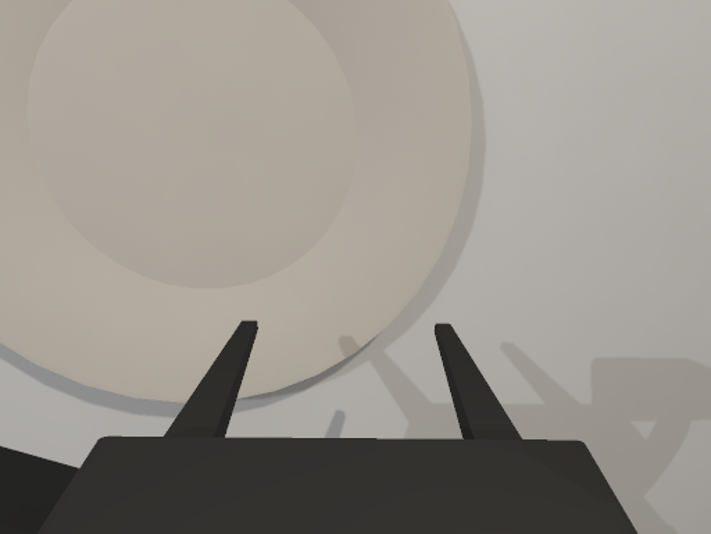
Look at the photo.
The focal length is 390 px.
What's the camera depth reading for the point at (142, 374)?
7.5 inches
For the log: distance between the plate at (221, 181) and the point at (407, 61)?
4.3 inches
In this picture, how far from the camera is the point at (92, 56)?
6.9 inches
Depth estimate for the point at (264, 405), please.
8.7 inches
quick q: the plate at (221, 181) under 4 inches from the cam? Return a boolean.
false
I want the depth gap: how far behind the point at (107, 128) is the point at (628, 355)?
2.9 inches
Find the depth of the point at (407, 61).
7.4 inches
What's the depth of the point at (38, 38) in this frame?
6.7 inches
